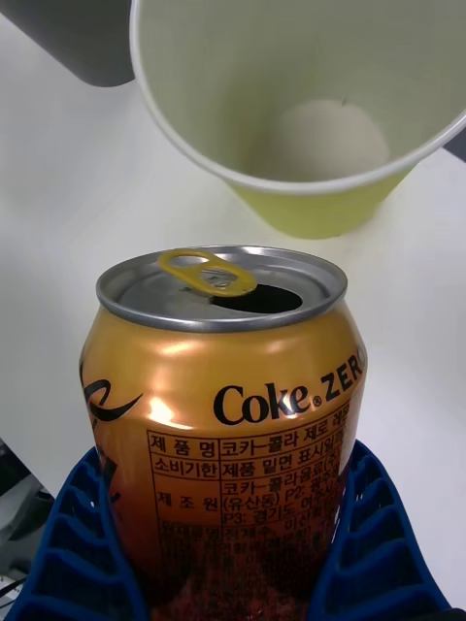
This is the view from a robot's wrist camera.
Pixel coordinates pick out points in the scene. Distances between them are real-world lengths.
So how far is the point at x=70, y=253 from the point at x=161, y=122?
The point at x=70, y=253 and the point at x=161, y=122 are 0.330 meters apart.
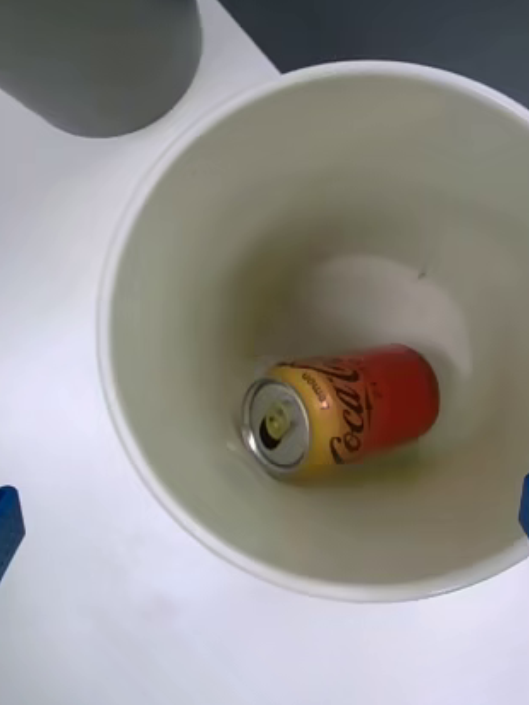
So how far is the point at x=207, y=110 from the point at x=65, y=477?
The point at x=207, y=110 and the point at x=65, y=477 are 0.305 meters apart.
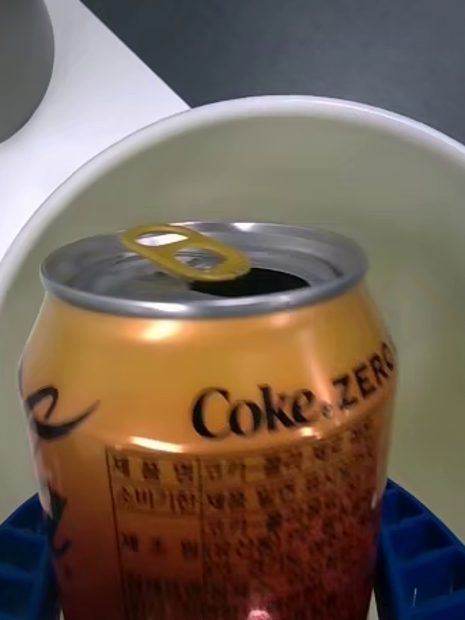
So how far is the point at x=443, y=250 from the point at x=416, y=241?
The point at x=443, y=250 and the point at x=416, y=241 are 0.015 meters apart.
